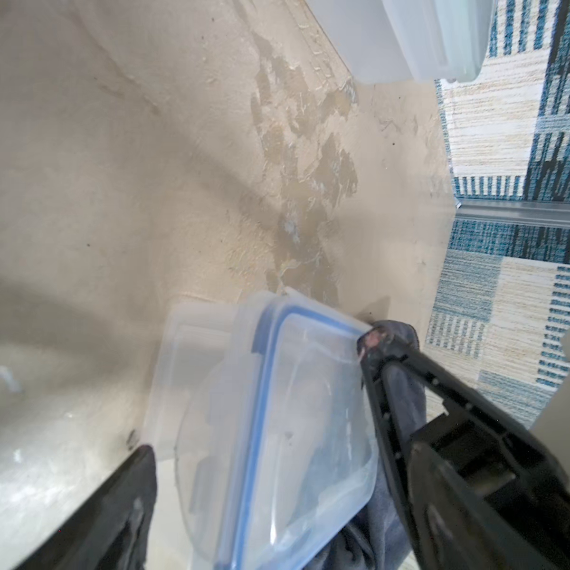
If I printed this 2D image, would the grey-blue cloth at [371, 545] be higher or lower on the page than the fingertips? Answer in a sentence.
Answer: The grey-blue cloth at [371, 545] is lower in the 2D image.
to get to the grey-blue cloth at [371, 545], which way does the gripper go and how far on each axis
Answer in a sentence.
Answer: The TCP reaches the grey-blue cloth after a tool-frame translation of 6.8 cm to the right, 20.2 cm down and 7.2 cm forward.
